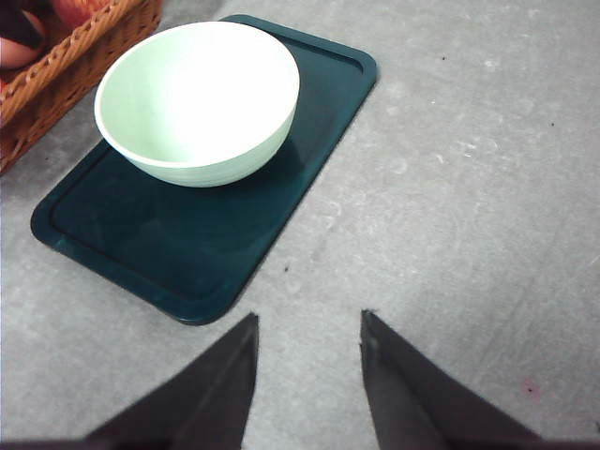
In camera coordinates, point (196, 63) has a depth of 0.32 meters.
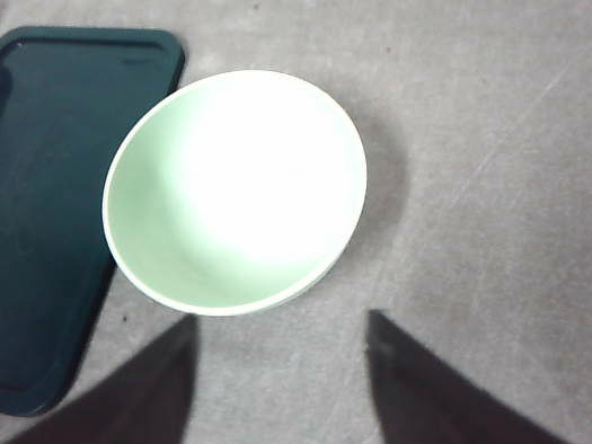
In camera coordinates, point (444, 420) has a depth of 0.08 meters.
